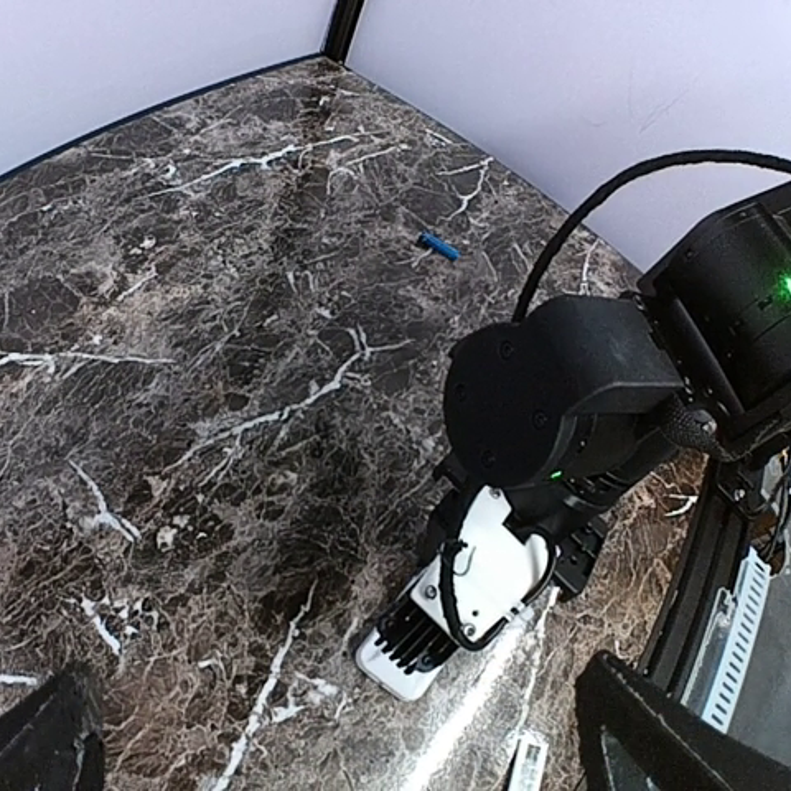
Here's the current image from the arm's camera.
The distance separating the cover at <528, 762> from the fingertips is 31cm.
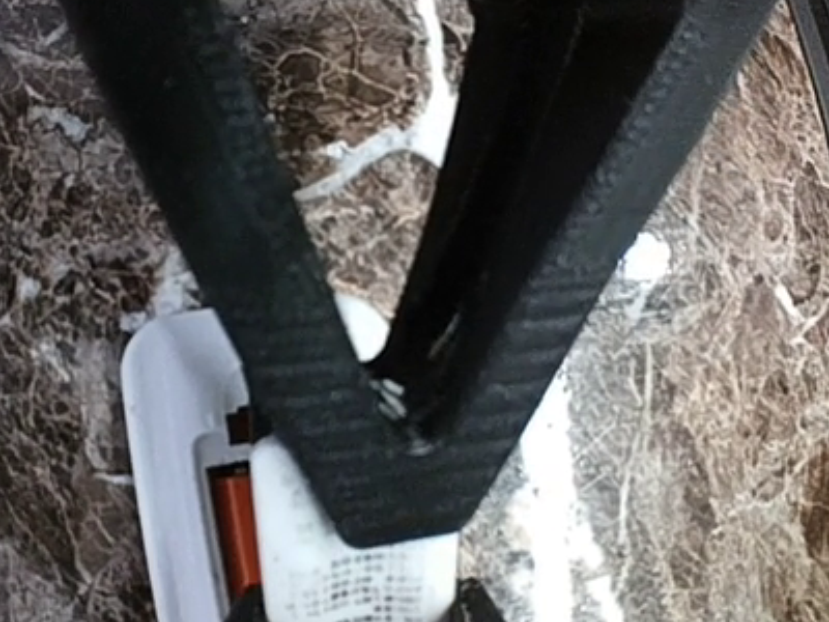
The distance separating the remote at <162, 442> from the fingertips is 4cm.
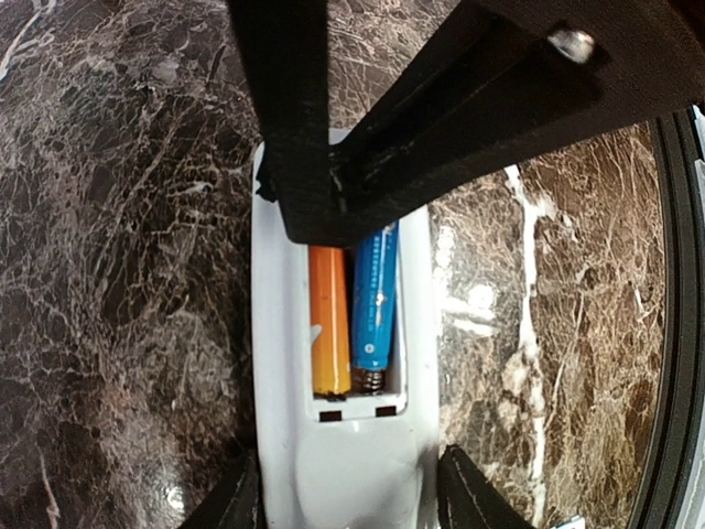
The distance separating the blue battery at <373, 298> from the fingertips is 5cm.
